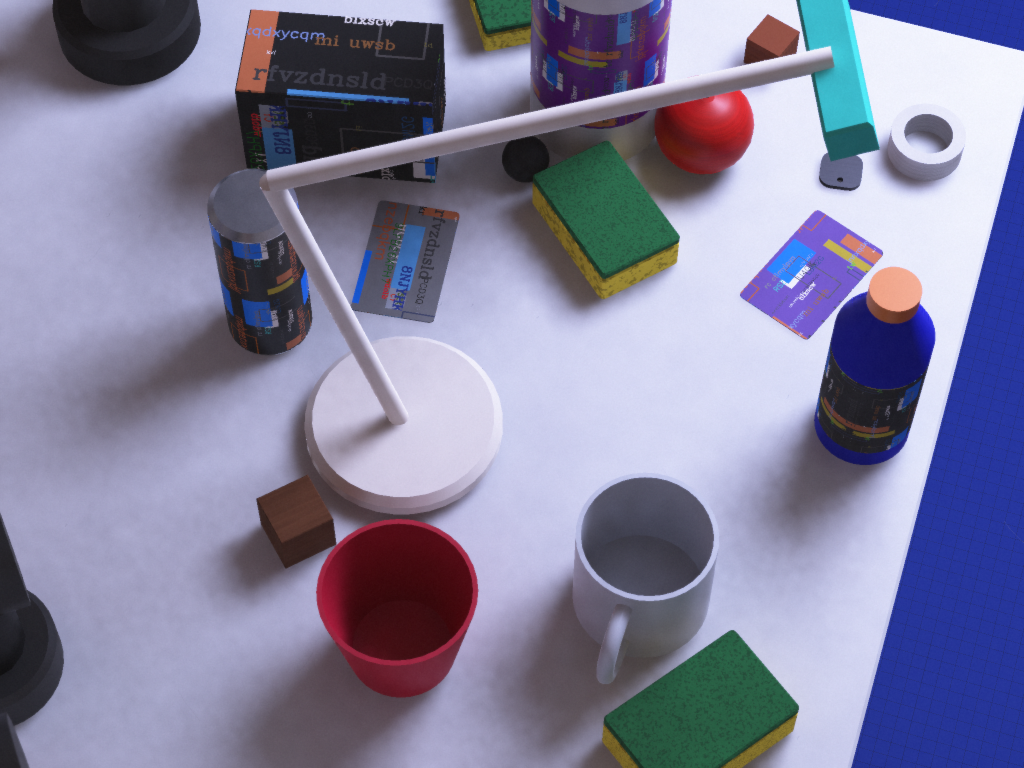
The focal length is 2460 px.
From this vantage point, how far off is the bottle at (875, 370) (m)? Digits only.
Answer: 1.41
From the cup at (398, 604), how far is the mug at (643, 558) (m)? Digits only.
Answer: 0.15
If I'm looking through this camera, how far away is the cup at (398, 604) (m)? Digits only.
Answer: 1.45
